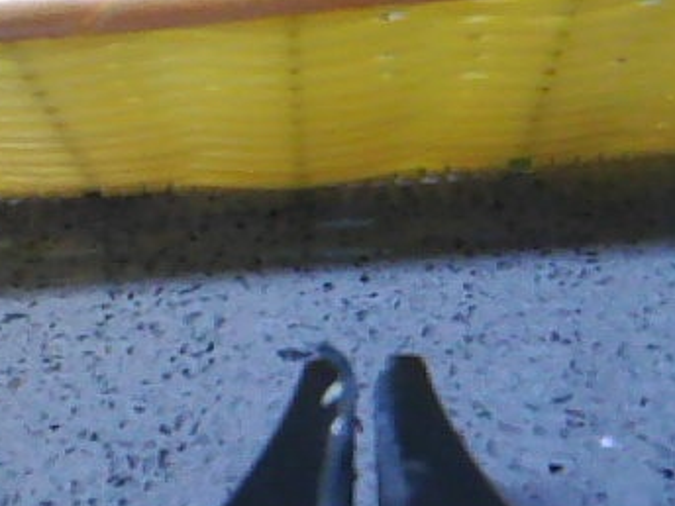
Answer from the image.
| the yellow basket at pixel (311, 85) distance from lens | 16.1 cm |
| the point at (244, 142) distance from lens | 17.9 cm |
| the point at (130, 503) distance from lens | 15.8 cm |
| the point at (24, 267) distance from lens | 19.8 cm |
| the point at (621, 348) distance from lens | 17.7 cm |
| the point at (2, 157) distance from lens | 18.0 cm |
